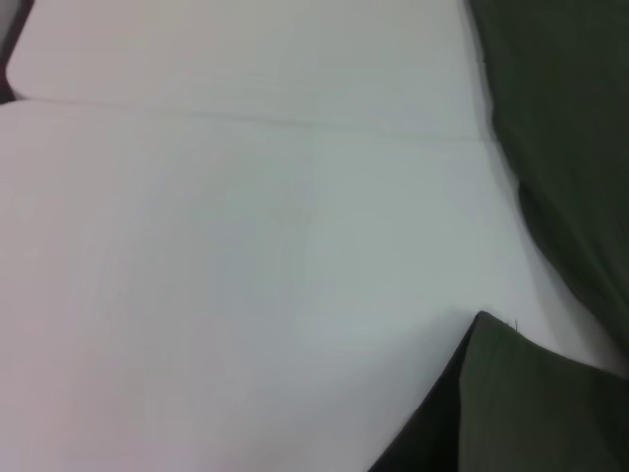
the point at (560, 452) z distance from camera: 258 mm
the point at (247, 421) z distance from camera: 258 mm
the point at (258, 46) z distance from camera: 388 mm
the point at (494, 155) z distance from camera: 353 mm
the point at (168, 186) z distance from camera: 322 mm
